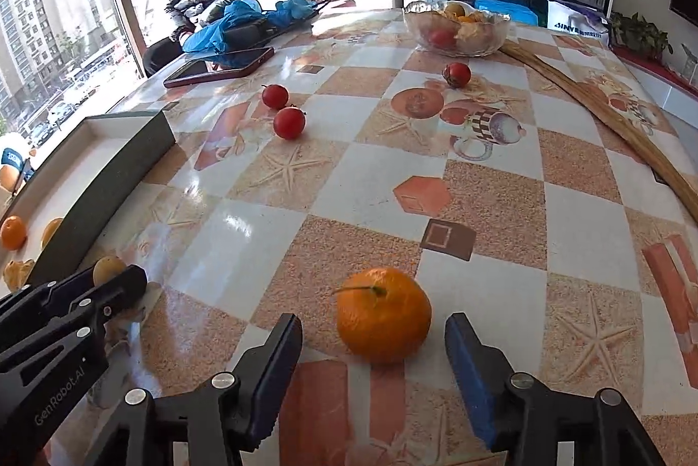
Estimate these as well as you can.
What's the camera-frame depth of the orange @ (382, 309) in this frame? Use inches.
4.1 inches
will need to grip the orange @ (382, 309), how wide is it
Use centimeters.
3.4 centimeters
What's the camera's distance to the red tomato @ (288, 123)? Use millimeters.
201 millimeters
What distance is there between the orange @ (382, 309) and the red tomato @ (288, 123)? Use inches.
6.1 inches
